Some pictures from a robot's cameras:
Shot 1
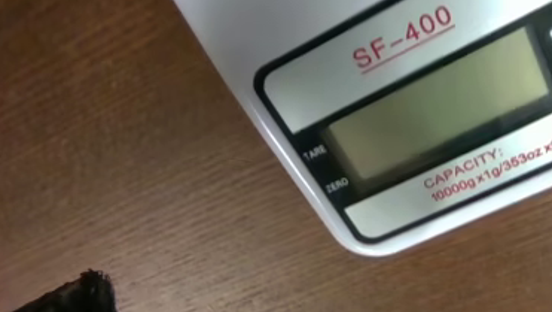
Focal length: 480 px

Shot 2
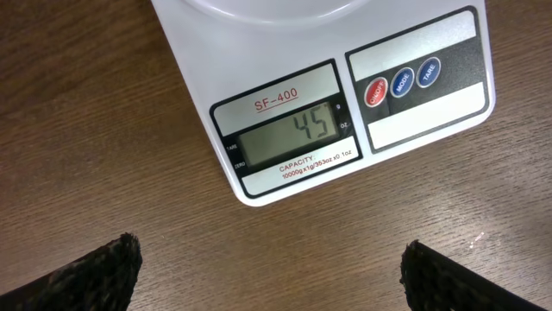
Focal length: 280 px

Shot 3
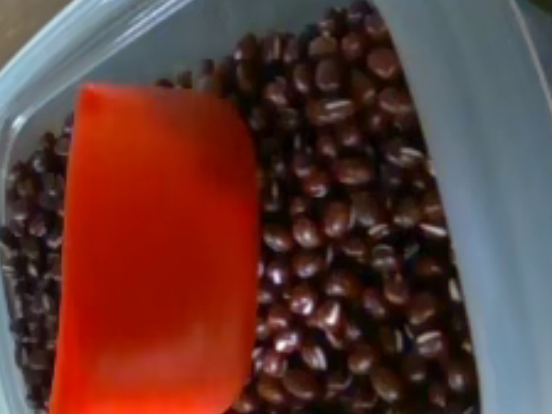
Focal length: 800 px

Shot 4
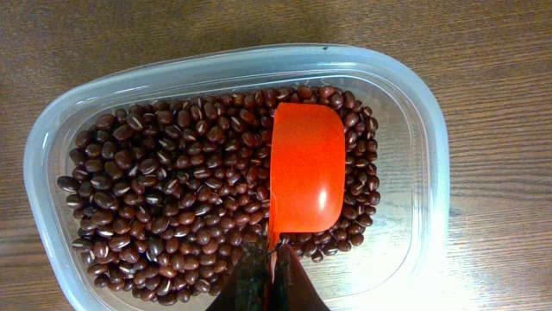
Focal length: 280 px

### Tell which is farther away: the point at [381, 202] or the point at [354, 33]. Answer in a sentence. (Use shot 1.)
Between the point at [354, 33] and the point at [381, 202], the one that lies farther from the camera is the point at [381, 202].

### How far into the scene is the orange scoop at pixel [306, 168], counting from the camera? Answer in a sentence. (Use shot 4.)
The orange scoop at pixel [306, 168] lies at roughly 4.3 inches from the camera.

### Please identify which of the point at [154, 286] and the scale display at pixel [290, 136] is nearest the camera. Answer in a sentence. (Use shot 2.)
Comparing the point at [154, 286] and the scale display at pixel [290, 136], the smaller distance from the camera belongs to the scale display at pixel [290, 136].

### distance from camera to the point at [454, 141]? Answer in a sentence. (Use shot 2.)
Seen from the camera, the point at [454, 141] lies at a depth of 6.8 inches.

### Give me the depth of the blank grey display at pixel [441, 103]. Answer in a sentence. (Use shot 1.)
Measured from the camera, the blank grey display at pixel [441, 103] is 4.2 inches away.

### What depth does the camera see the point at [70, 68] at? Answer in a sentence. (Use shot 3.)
The distance from the camera to the point at [70, 68] is 7.1 inches.

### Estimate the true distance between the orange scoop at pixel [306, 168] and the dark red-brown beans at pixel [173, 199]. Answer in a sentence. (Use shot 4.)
The vector from the orange scoop at pixel [306, 168] to the dark red-brown beans at pixel [173, 199] has a length of 2.3 inches.

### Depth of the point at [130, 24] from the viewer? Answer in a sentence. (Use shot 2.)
Looking through the camera, the point at [130, 24] is about 6.2 inches away.

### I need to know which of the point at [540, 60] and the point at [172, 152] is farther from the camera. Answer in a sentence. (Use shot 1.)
Ranking the point at [540, 60] and the point at [172, 152] by depth, the farther comes out as the point at [172, 152].

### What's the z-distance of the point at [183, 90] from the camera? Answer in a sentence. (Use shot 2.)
The depth of the point at [183, 90] is 6.5 inches.

